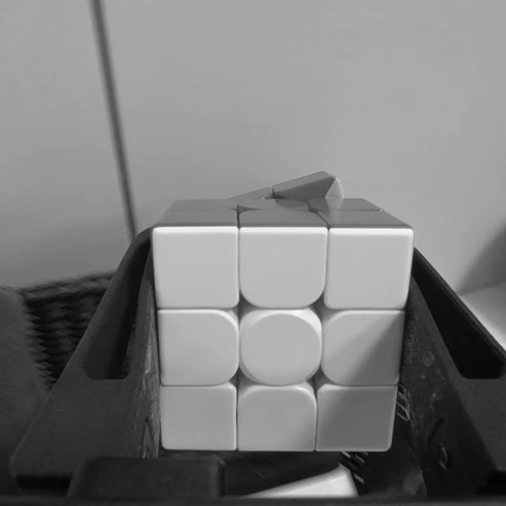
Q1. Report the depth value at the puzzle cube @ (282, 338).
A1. 0.113 metres

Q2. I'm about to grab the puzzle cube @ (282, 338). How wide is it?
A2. 0.021 metres

